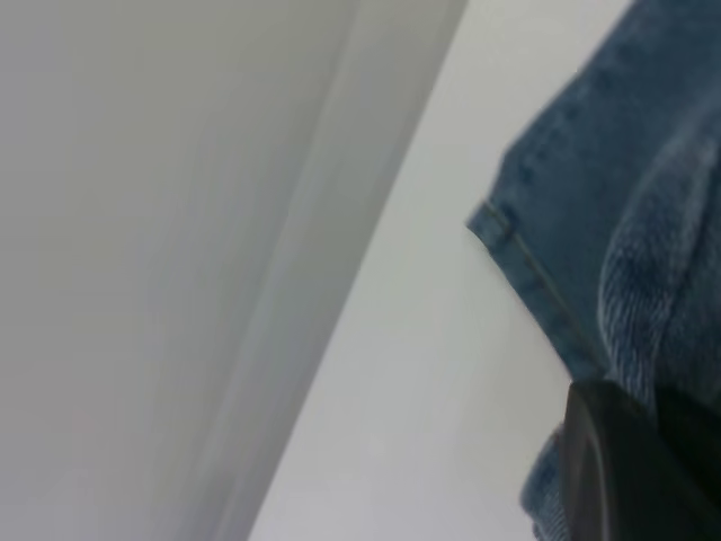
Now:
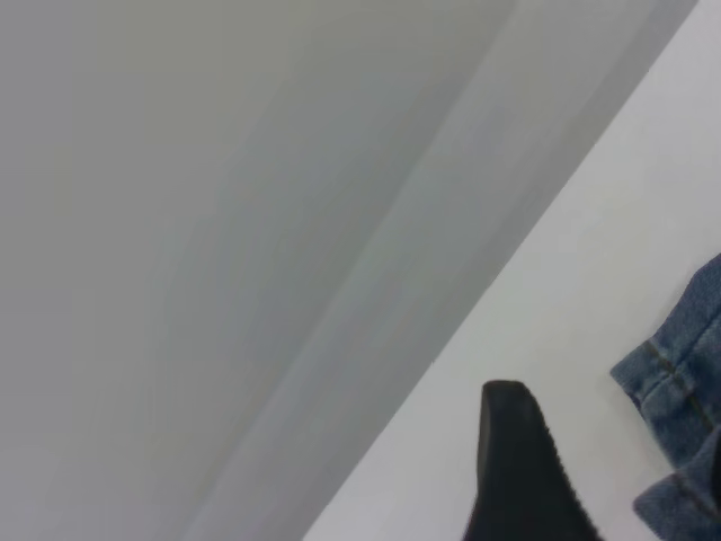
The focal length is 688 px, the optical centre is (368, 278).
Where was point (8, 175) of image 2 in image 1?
[25, 214]
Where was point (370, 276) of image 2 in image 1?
[294, 237]
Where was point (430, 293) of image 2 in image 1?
[340, 239]
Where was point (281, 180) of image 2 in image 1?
[215, 180]
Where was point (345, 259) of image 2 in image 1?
[273, 228]
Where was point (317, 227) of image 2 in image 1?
[247, 208]
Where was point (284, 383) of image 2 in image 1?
[248, 331]
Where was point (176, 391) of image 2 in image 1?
[168, 353]
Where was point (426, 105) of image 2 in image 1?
[307, 105]
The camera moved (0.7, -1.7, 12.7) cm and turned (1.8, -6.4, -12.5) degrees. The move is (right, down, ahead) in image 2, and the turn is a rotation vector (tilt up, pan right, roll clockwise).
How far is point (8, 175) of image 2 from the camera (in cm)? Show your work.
Same point in image 1: (25, 214)
Lens distortion: small
Corrected for the turn = (25, 214) rotated by (-1.8, 6.4, 12.5) degrees = (135, 177)
Shift in x = 135 - 8 = 127 px
Pixels from centre = 135 - 368 = -233 px
Depth = (focal length * move right - pixels from centre * move ahead) / shift = (688 * 0.7 - (-233) * 12.7) / 127 = (481.6 - (-2959.1)) / 127 = 3440.7 / 127 = 27.1 cm
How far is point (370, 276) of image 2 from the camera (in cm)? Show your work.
Same point in image 1: (294, 237)
Lens distortion: small
Corrected for the turn = (294, 237) rotated by (-1.8, 6.4, 12.5) degrees = (379, 252)
Shift in y = 252 - 276 = -24 px
Pixels from centre = 252 - 278 = -26 px
Depth = (focal length * move down - pixels from centre * move ahead) / shift = (688 * (-1.7) - (-26) * 12.7) / (-24) = (-1169.6 - (-330.2)) / (-24) = -839.4 / (-24) = 35.0 cm
